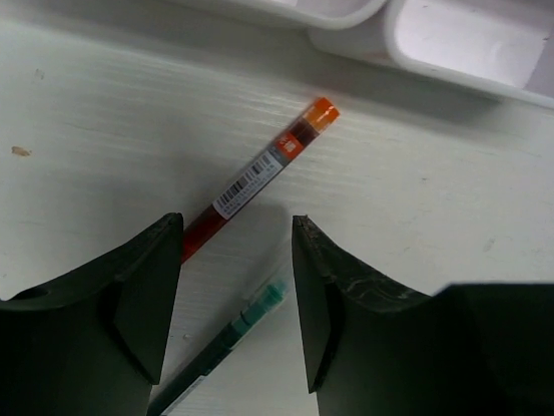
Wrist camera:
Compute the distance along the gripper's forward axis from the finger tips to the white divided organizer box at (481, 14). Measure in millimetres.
Looking down the gripper's axis, the fingertips are behind the white divided organizer box at (481, 14) by 53 mm.

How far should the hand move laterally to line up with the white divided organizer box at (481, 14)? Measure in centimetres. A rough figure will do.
Seen from the wrist camera, the white divided organizer box at (481, 14) is offset from the fingertips by 9 cm right.

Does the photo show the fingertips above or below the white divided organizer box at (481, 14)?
The fingertips appear below the white divided organizer box at (481, 14) in the photo.

